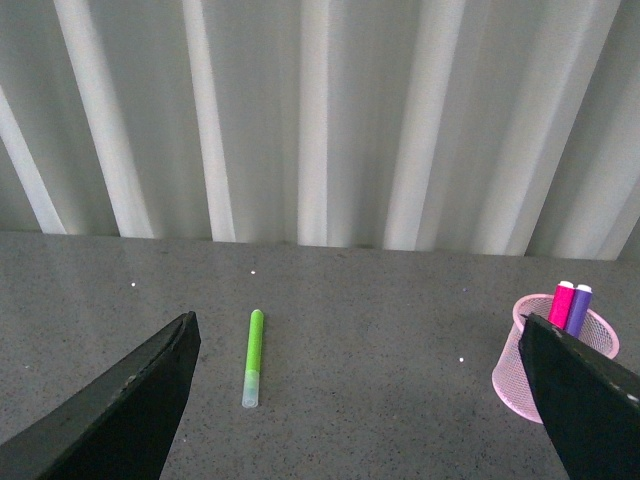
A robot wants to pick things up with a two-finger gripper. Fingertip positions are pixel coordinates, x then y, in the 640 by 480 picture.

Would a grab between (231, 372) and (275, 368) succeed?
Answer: Yes

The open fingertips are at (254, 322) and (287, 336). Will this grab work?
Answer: No

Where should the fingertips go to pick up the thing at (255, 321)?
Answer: [[239, 356], [271, 355]]

